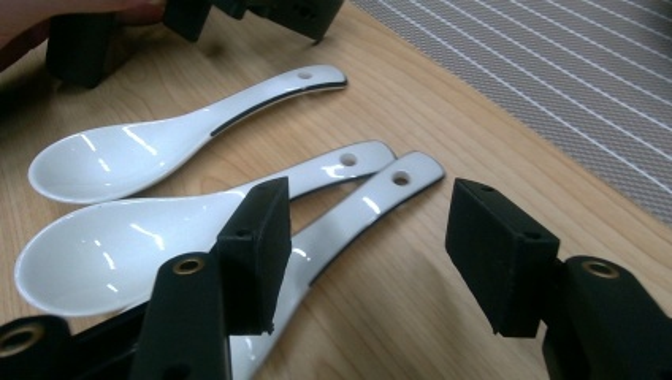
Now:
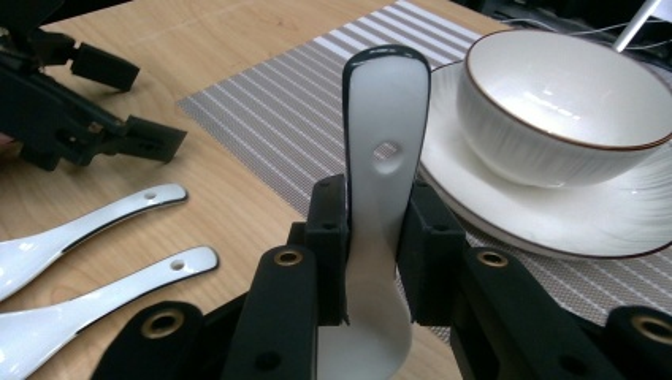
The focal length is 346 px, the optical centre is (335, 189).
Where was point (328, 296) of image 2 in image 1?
on the gripper
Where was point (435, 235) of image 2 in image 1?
on the gripper
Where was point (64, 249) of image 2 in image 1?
[212, 132]
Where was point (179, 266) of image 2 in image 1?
[350, 162]
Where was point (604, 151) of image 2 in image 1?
out of view
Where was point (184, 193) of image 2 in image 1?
[343, 77]
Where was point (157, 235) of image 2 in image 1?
[313, 126]
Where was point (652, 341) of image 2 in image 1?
on the gripper
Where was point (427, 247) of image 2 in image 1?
on the gripper
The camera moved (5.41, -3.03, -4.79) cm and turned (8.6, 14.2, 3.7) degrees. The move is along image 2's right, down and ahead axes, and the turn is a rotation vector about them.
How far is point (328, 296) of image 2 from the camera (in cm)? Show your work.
In image 1: it moves with the camera, so can't triangulate
Depth ≈ 8.0 cm
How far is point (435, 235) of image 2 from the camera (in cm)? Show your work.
In image 1: it moves with the camera, so can't triangulate
Depth ≈ 7.4 cm
